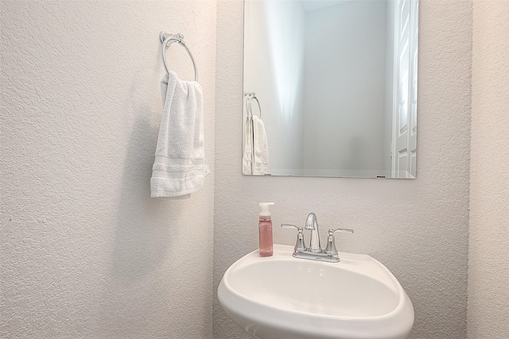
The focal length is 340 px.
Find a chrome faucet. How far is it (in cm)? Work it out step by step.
Position in the image: (315, 241)
Opposite edges: (281, 225), (337, 252)
Span in the image = √((337 - 281)² + (252 - 225)²) = 62 px
Physical span ≈ 20.0 cm
Distance = focal length · physical span / span in the image = 340 · 20.0 / 62 = 109.7 cm
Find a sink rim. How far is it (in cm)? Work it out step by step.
Position in the image: (282, 252)
Opposite edges: (228, 267), (403, 290)
Span in the image = √((403 - 228)² + (290 - 267)²) = 177 px
Physical span ≈ 56.4 cm
Distance = focal length · physical span / span in the image = 340 · 56.4 / 177 = 108.3 cm
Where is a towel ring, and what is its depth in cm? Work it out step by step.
Position in the image: (169, 42)
Opposite edges: (161, 32), (197, 81)
Span in the image = √((197 - 161)² + (81 - 32)²) = 61 px
Physical span ≈ 17.8 cm
Distance = focal length · physical span / span in the image = 340 · 17.8 / 61 = 99.2 cm
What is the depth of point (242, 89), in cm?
127.4
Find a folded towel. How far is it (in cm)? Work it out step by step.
Position in the image: (179, 140)
Opposite edges: (176, 74), (177, 198)
Span in the image = √((177 - 176)² + (198 - 74)²) = 124 px
Physical span ≈ 34.1 cm
Distance = focal length · physical span / span in the image = 340 · 34.1 / 124 = 93.5 cm
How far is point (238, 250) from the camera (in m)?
1.260
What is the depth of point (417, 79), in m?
1.065
